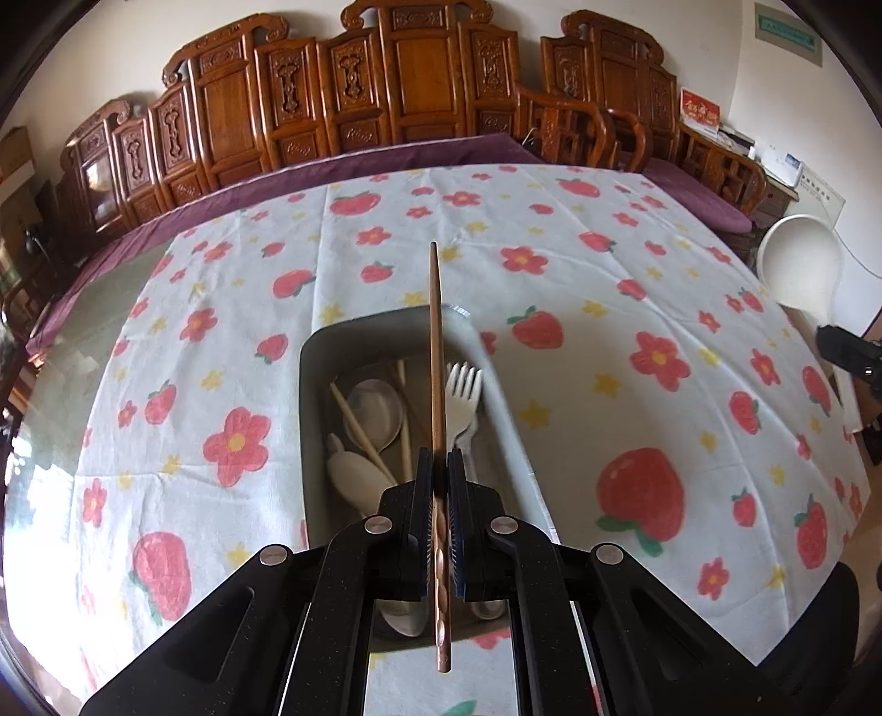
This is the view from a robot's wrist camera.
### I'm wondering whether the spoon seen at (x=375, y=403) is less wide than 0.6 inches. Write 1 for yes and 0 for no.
0

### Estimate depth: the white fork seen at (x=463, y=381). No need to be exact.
Approx. 9 inches

